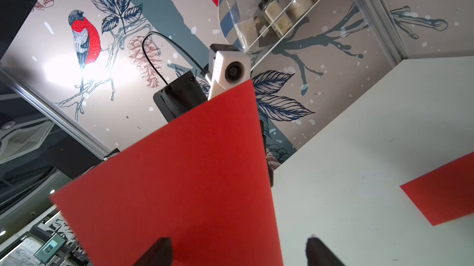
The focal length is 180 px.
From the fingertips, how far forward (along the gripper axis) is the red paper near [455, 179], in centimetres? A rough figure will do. 18 cm
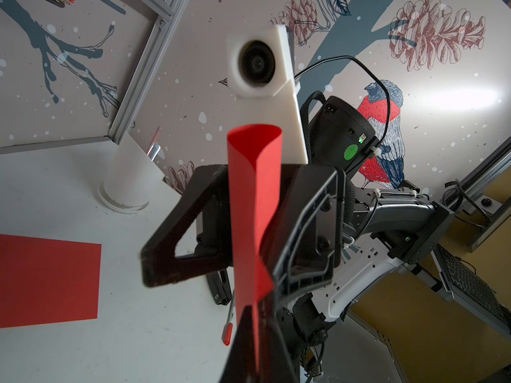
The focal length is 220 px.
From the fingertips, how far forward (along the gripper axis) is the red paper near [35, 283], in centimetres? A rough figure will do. 18 cm
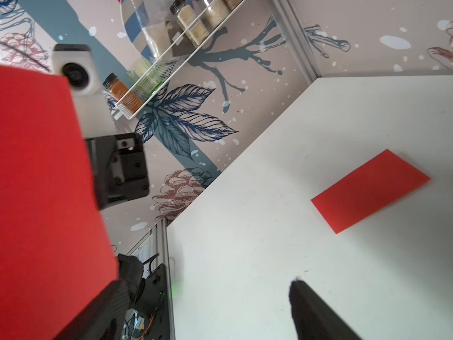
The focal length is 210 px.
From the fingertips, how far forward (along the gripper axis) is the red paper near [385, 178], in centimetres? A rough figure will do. 23 cm
